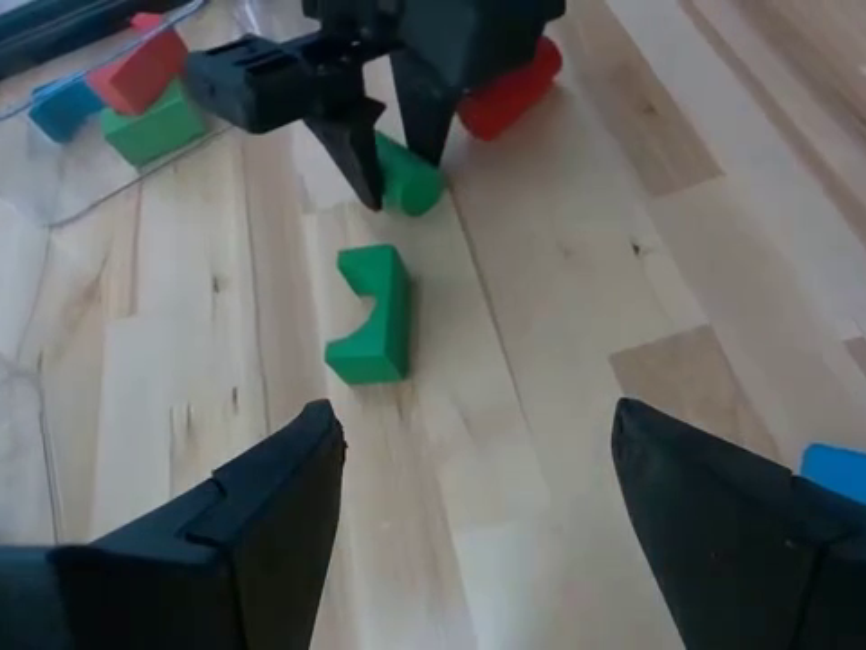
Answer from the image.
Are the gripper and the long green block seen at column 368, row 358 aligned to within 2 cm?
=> no
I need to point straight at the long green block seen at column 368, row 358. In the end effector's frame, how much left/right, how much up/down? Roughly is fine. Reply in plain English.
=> The gripper should go 4 cm to the left and 4 cm down.
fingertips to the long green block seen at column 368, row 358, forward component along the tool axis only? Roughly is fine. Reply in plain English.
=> 14 cm along the approach axis.
